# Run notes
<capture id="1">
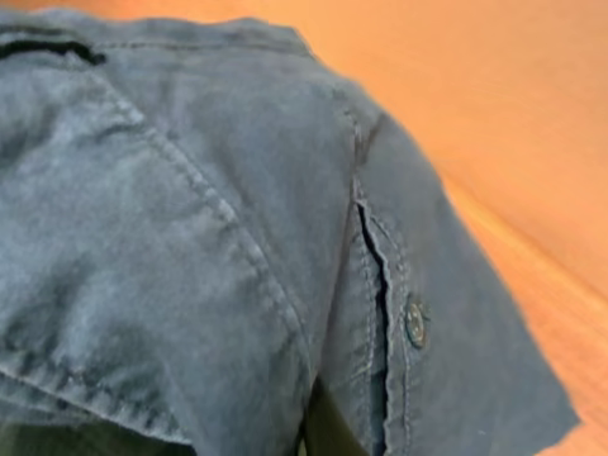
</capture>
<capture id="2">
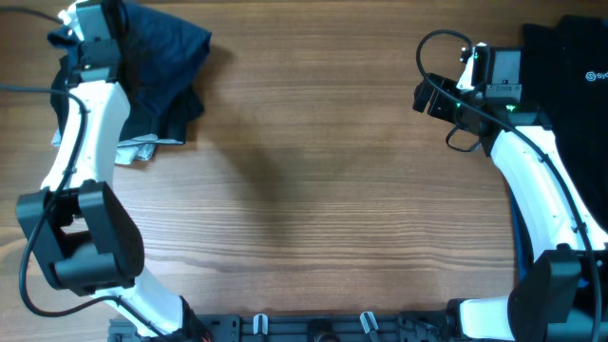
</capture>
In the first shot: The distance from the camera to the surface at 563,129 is 27.6 centimeters.
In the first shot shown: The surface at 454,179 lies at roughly 36.3 centimeters from the camera.
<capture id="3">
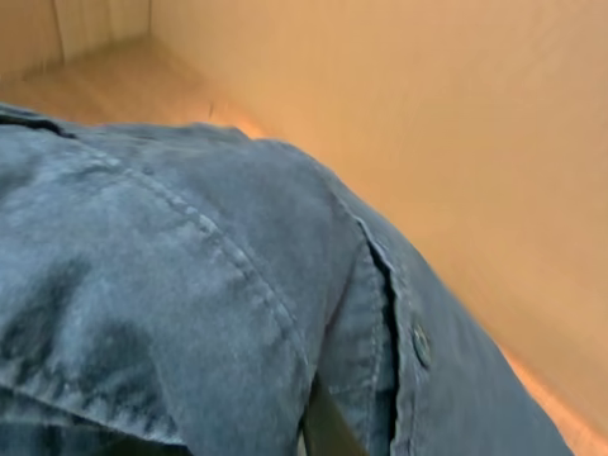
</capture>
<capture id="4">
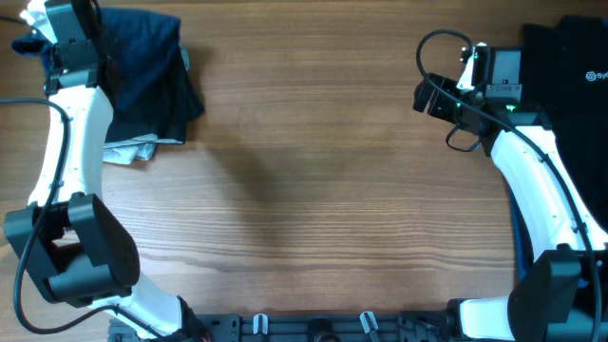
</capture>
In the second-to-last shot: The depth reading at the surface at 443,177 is 34.2 centimeters.
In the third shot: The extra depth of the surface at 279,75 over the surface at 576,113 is 14.5 centimeters.
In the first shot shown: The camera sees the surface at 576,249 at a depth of 34.1 centimeters.
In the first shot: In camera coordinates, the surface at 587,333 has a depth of 35.0 centimeters.
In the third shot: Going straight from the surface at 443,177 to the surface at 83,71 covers 39.3 centimeters.
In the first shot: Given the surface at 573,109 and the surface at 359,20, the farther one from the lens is the surface at 359,20.
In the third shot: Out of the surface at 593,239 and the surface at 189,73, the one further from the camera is the surface at 189,73.
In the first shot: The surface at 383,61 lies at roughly 31.9 centimeters from the camera.
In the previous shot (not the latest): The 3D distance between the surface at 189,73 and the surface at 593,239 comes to 42.3 centimeters.
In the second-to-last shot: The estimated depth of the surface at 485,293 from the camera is 38.2 centimeters.
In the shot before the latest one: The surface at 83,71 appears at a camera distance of 43.5 centimeters.
